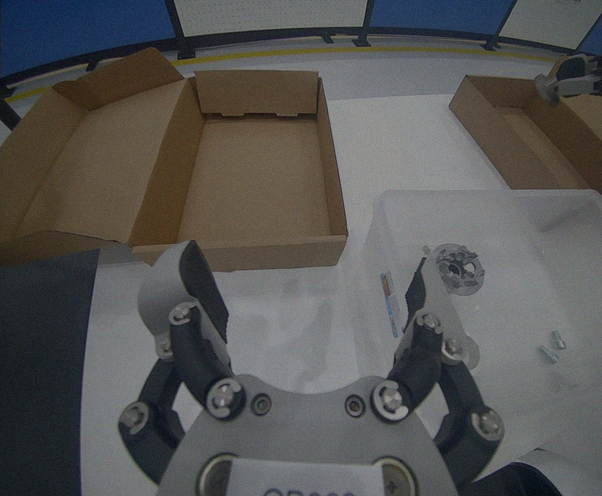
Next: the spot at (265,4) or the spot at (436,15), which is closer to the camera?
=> spot at (265,4)
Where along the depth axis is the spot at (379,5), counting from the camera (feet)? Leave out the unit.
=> 4.4
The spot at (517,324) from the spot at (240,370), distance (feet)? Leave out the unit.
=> 1.1
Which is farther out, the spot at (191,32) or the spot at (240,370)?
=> spot at (191,32)
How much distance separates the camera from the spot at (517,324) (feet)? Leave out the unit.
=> 0.8
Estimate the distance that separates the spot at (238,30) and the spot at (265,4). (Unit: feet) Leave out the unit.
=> 0.7
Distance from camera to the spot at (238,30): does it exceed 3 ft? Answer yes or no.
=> Yes.
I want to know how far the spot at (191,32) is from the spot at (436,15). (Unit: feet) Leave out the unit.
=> 5.6
